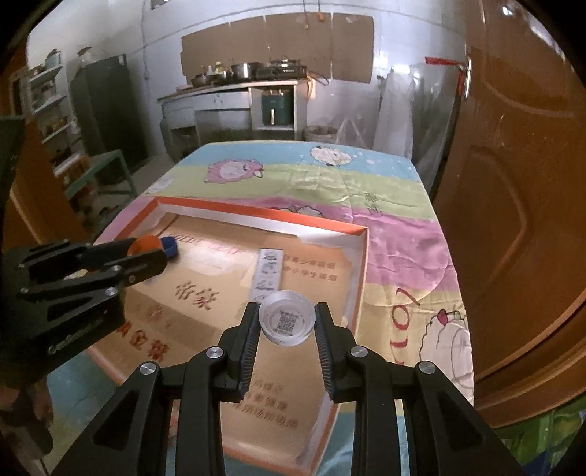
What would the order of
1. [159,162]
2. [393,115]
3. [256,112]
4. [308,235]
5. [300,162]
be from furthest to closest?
[159,162]
[256,112]
[393,115]
[300,162]
[308,235]

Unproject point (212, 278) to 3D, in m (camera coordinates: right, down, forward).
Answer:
(-0.078, 0.028, 0.220)

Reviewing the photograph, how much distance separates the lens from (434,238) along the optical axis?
0.864 ft

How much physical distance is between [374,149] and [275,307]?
1446mm

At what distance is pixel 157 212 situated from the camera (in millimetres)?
300

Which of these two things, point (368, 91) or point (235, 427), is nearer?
point (235, 427)

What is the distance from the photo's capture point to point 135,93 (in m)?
1.683

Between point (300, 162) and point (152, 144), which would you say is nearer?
point (300, 162)

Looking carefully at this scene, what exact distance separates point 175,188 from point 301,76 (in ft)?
4.494

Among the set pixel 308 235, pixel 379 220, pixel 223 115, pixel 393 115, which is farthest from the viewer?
pixel 223 115

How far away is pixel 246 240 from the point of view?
0.263 meters

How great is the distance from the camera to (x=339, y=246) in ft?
0.805

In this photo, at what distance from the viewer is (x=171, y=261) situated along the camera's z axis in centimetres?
23.7

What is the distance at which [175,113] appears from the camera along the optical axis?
4.837ft

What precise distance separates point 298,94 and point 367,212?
1392 mm

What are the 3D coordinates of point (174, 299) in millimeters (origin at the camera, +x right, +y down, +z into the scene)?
(-115, 49, 203)

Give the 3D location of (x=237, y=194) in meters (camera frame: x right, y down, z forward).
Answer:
(-0.080, -0.089, 0.342)

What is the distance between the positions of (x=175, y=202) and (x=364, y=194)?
284 millimetres

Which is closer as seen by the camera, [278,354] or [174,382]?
[174,382]

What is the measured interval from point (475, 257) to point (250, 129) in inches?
70.61

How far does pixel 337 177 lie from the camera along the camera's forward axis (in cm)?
36.9

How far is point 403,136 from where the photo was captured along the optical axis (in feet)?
3.408

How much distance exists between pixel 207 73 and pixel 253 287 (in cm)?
229.5
